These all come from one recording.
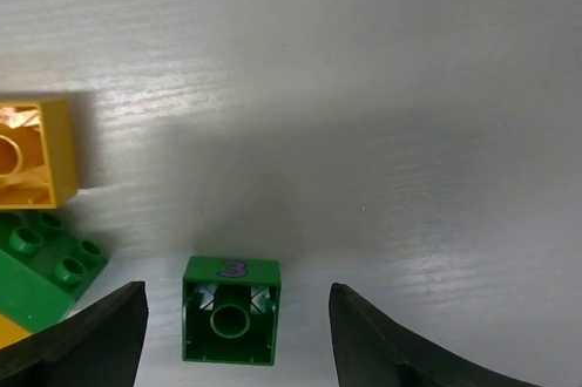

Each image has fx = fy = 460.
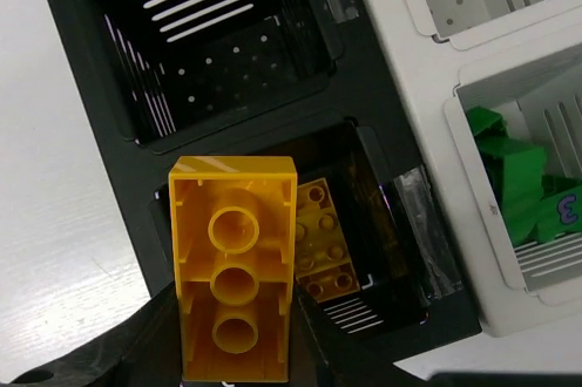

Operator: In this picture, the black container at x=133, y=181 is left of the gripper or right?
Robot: left
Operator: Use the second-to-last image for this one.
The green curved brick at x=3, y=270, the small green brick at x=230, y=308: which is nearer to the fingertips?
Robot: small green brick
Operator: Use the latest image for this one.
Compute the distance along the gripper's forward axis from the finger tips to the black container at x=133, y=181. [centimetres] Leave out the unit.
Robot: 4.1
